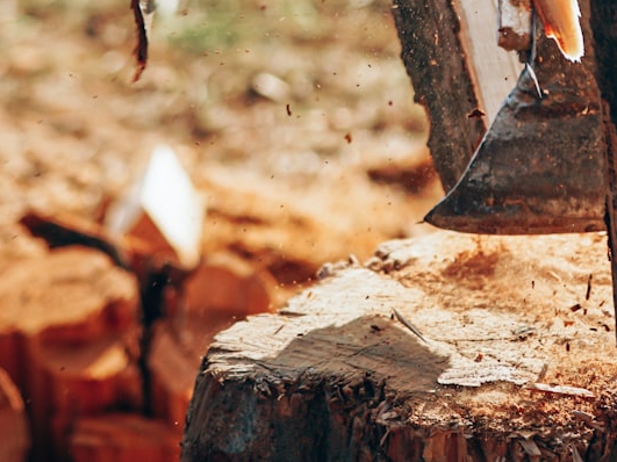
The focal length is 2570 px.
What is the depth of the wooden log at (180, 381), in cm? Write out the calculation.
Edge pixels: (216, 318), (168, 423)
Actual size ~ 7.3 cm
Apparent size = sqrt((216 - 168)**2 + (423 - 318)**2) = 115 px
Distance = focal length * actual size / apparent size = 2570 * 7.3 / 115 = 163.1 cm
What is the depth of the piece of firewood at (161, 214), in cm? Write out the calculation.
Edge pixels: (172, 148), (129, 242)
Actual size ~ 7.3 cm
Apparent size = sqrt((172 - 129)**2 + (242 - 148)**2) = 103 px
Distance = focal length * actual size / apparent size = 2570 * 7.3 / 103 = 182.1 cm
